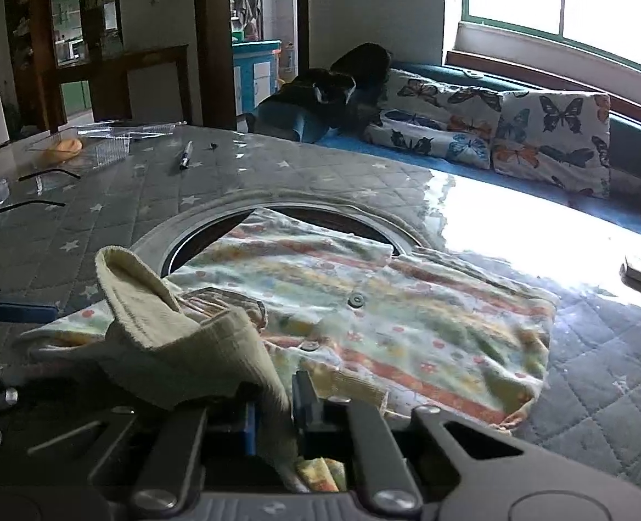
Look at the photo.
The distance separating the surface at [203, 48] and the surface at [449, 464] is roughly 297cm.
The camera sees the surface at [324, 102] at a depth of 157cm.
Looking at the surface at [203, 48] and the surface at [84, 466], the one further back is the surface at [203, 48].
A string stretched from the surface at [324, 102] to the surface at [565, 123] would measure 111cm.
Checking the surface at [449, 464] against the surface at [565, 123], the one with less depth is the surface at [449, 464].
